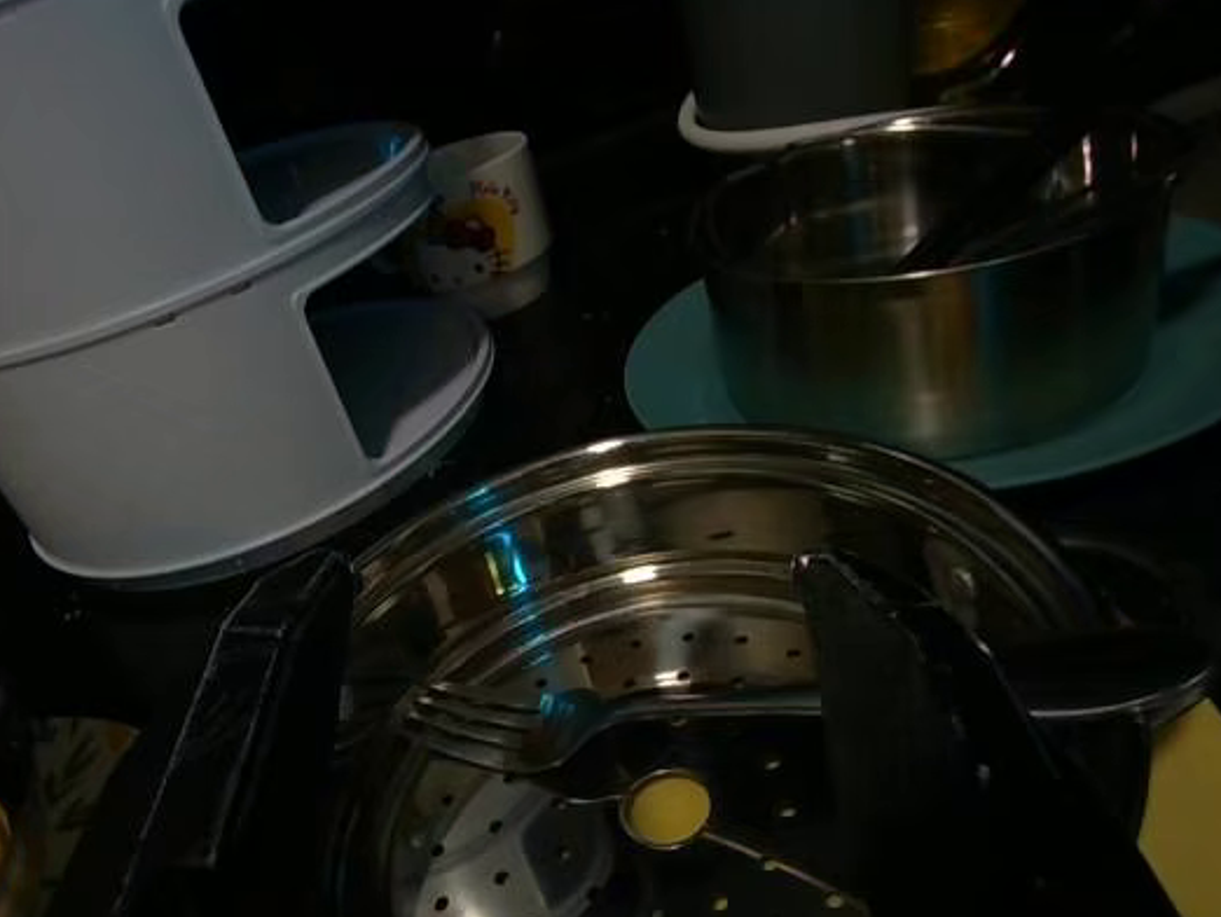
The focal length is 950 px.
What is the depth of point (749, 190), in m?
0.371
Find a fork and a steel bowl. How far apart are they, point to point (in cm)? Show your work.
Fork: at (1119, 677), depth ≈ 16.0 cm
Steel bowl: at (1060, 345), depth ≈ 29.0 cm
Gap in the image plane ≈ 9.9 cm
Depth gap = 29.0 − 16.0 = 13.0 cm
Distance = √(gap in the image plane² + depth gap²) = √(9.9² + 13.0²) = 16.3 cm
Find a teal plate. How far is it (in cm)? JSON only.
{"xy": [1196, 380], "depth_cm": 29.5}
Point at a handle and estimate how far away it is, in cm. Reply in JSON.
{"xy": [209, 805], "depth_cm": 6.6}
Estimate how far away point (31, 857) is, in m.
0.224
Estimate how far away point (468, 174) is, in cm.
49.3
